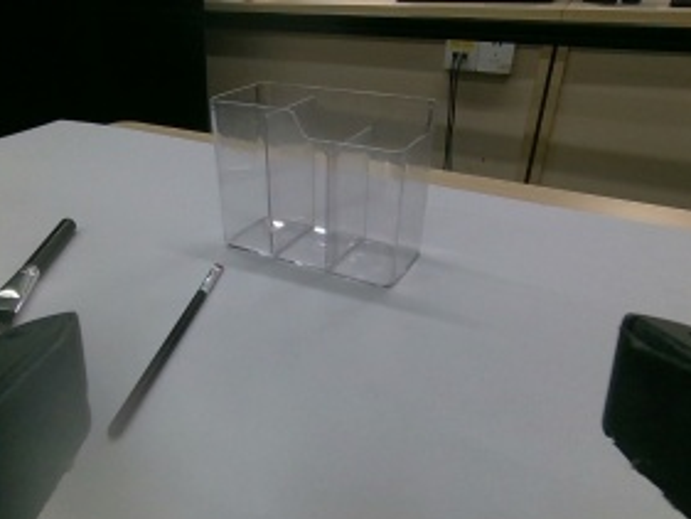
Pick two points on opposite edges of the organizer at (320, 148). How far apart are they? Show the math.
Physical size ~ 11.3 cm
Edge pixels: (307, 264), (325, 90)
Size in the image = sqrt((325 - 307)**2 + (264 - 90)**2) = 175 px
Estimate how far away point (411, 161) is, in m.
0.293
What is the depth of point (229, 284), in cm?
33.4
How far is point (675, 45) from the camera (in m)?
0.901
